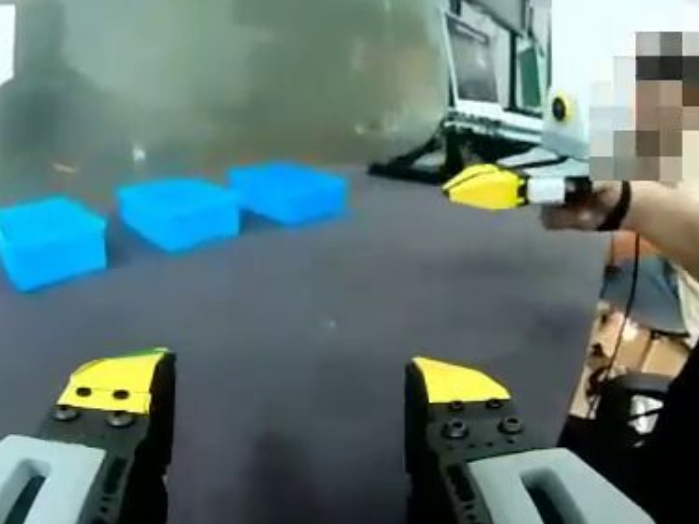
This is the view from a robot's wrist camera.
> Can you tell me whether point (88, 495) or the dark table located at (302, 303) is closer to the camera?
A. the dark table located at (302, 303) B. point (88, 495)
B.
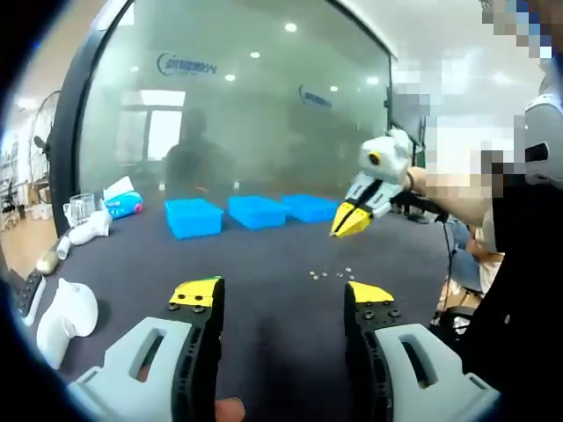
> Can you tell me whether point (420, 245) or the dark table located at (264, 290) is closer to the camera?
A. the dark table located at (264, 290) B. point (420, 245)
A.
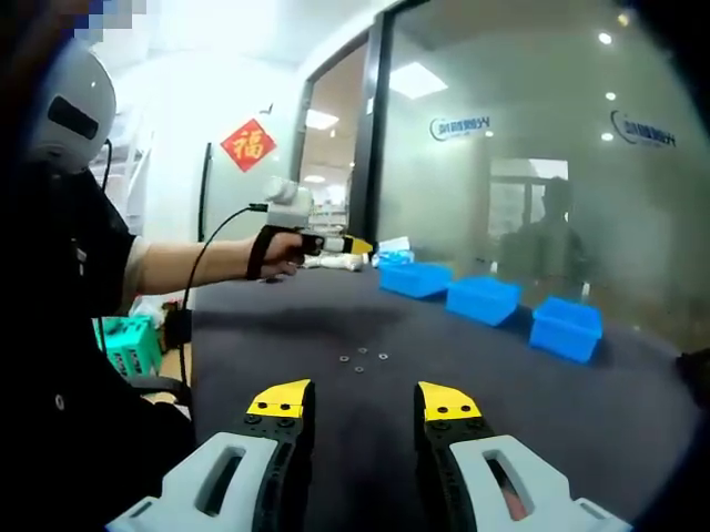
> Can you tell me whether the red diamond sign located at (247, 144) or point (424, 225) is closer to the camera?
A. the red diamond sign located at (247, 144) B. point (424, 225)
B.
